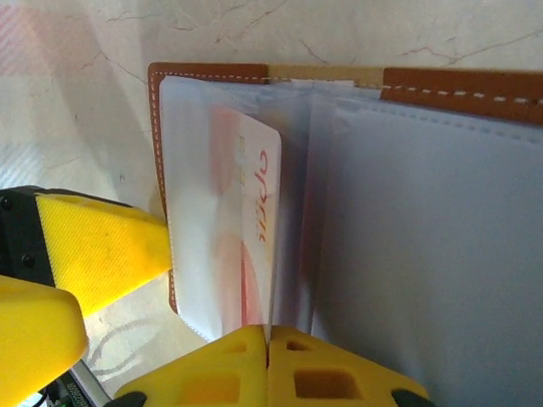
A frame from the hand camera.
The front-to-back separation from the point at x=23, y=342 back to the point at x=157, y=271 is 3.4 inches.
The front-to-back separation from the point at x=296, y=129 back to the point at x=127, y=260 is 2.3 inches.
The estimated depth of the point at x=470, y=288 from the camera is 3.0 inches.
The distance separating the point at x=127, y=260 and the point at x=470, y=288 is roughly 5.0 inches.
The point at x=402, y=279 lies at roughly 3.4 inches from the camera.
